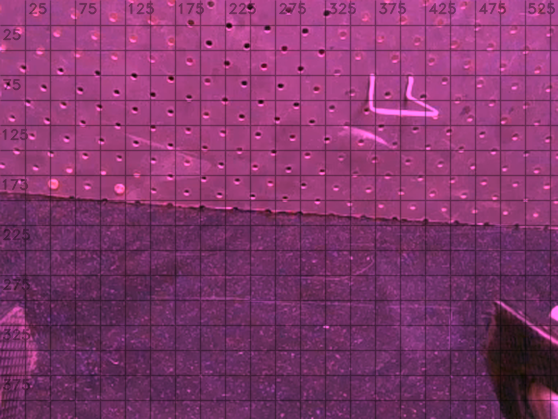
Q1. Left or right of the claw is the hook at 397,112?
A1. right

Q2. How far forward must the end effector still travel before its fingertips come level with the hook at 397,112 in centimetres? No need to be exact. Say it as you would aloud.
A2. twenty-six centimetres

